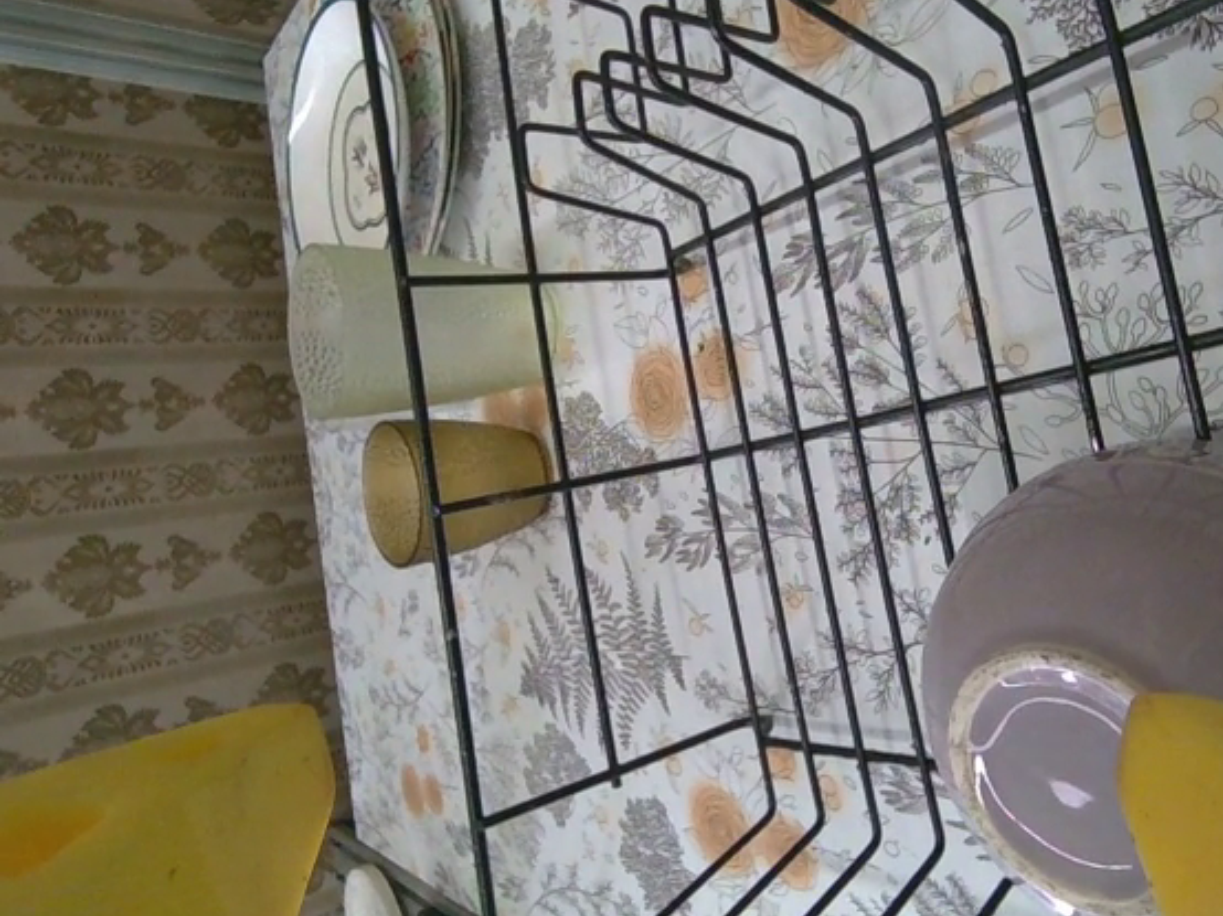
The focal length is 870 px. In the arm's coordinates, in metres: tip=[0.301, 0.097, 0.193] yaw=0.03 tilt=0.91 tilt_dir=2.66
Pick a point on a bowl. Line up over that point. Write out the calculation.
Bowl: at (1204, 568)
Spot straight below the gripper: (1125, 580)
Gap right in the picture ≈ 0.011 m
Gap up in the picture ≈ 0.003 m
Picture right, in the arm's axes = (cos(yaw), sin(yaw)) = (cos(0.03), sin(0.03)) = (1.000, 0.030)
Picture up, in the arm's axes = (-sin(yaw), cos(yaw)) = (-0.030, 1.000)
Move = gap right × picture right + gap up × picture up = 0.011 × (1.000, 0.030) + 0.003 × (-0.030, 1.000) = (0.011, 0.003) m
New position = tip + move = (0.301, 0.097) + (0.011, 0.003) = (0.312, 0.100) m
Distance to move = √(0.011² + 0.003²) = 0.011 m
Already lined up (within 0.02 m)? 0.011 < 0.02, so yes
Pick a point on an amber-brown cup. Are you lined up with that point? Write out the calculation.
Amber-brown cup: at (482, 458)
Spot straight below the gripper: (1125, 580)
Gap right in the picture ≈ -0.325 m
Gap up in the picture ≈ 0.001 m
Picture right, in the arm's axes = (cos(yaw), sin(yaw)) = (cos(0.03), sin(0.03)) = (1.000, 0.030)
Picture up, in the arm's axes = (-sin(yaw), cos(yaw)) = (-0.030, 1.000)
Move = gap right × picture right + gap up × picture up = -0.325 × (1.000, 0.030) + 0.001 × (-0.030, 1.000) = (-0.325, -0.009) m
New position = tip + move = (0.301, 0.097) + (-0.325, -0.009) = (-0.024, 0.088) m
Distance to move = √((-0.325)² + (-0.009)²) = 0.325 m
Lined up (within 0.02 m)? 0.325 ≥ 0.02, so no
